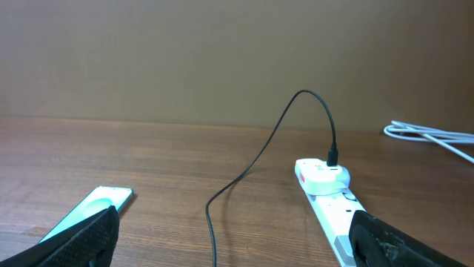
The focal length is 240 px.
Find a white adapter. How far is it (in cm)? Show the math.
Position in the image: (324, 180)
Edge pixels: (317, 217), (355, 198)
Span in pixels = √((355 - 317)² + (217 - 198)²) = 42 px
Actual span ≈ 6.5 cm
Depth = focal length × actual span / span in pixels = 240 × 6.5 / 42 = 37.1 cm
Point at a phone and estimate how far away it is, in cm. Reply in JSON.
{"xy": [106, 196], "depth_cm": 37.4}
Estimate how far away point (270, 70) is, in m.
0.584
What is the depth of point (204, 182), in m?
0.426
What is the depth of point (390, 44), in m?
0.533
